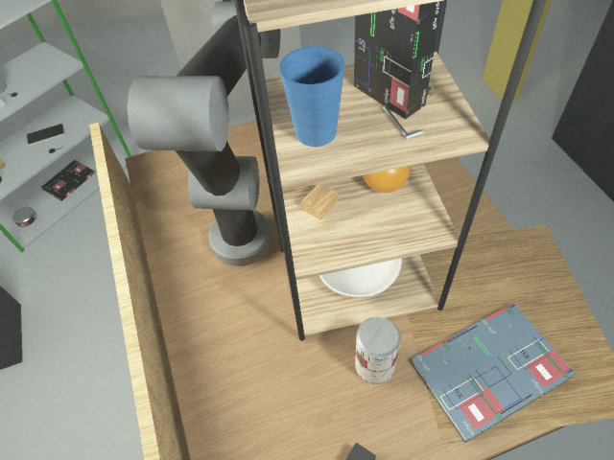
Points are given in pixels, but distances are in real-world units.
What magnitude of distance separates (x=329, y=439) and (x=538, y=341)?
0.383 metres

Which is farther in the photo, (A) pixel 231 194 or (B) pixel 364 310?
(B) pixel 364 310

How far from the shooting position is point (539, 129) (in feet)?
7.366

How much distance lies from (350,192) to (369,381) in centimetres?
31.2

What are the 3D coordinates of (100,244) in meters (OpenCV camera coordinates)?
(-0.825, 0.059, 2.017)

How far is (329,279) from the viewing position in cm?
93.0

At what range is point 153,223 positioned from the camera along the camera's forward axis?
1.065 m

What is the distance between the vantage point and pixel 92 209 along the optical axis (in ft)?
6.988

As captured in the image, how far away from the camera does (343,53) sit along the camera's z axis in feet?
8.753

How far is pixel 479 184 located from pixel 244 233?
463 millimetres

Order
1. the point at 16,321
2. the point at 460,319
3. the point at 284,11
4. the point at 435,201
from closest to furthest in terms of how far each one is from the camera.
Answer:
the point at 284,11, the point at 435,201, the point at 460,319, the point at 16,321

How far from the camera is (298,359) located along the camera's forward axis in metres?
0.868

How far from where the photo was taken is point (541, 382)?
80.4cm

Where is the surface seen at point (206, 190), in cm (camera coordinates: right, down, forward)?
(-16.5, -6.5, 83.1)

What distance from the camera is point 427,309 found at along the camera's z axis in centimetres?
90.1

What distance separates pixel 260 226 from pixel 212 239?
0.097m

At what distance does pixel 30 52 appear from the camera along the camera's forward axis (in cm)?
192.2

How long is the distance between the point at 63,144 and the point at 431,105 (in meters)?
1.761

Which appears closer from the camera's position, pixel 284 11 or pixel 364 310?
pixel 284 11

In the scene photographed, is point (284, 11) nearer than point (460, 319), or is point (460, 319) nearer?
point (284, 11)

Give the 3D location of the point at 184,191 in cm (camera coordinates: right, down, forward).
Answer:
(-27.0, -8.6, 111.4)

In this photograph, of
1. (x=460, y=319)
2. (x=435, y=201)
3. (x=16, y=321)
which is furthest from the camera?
(x=16, y=321)

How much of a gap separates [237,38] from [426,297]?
544mm
